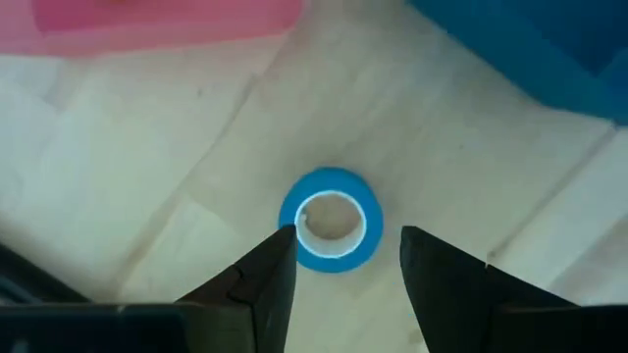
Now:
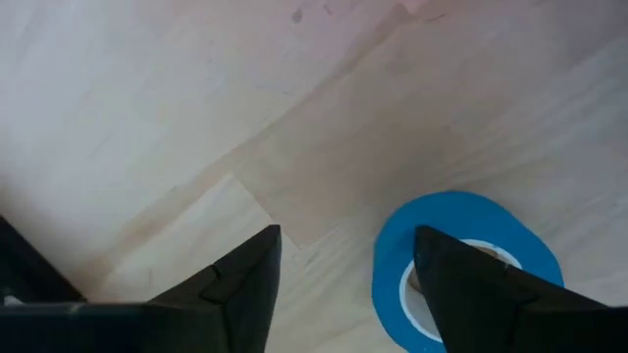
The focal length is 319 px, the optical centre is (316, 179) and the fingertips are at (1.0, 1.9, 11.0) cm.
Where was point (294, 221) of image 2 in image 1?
[233, 213]
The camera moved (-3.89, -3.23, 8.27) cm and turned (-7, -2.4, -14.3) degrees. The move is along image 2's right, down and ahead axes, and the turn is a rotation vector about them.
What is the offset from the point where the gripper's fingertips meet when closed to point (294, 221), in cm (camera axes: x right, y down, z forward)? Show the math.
In image 1: (233, 213)
Lens distortion: small
Without the rotation = (233, 213) rotated by (7, 2.4, 14.3) degrees = (246, 155)
Parallax in y = 155 − 221 = -66 px
Pixels from centre = 155 − 179 = -24 px
Depth = (focal length × move down − pixels from centre × move ahead) / parallax = (319 × (-3.23) − (-24) × 8.27) / (-66) = (-1030.37 − (-198.48)) / (-66) = -831.89 / (-66) = 12.6 cm
Right of the camera = (x − centre x) × depth / focal length = (294 − 316) × 12.6 / 319 = -0.9 cm
Down from the camera = (y − centre y) × depth / focal length = (221 − 179) × 12.6 / 319 = 1.7 cm
Offset = (right, down, depth) − fingertips = (-0.9, 1.7, 12.6) − (1.0, 1.9, 11.0) = (-1.9, -0.2, 1.6) cm
Between the fingers? no
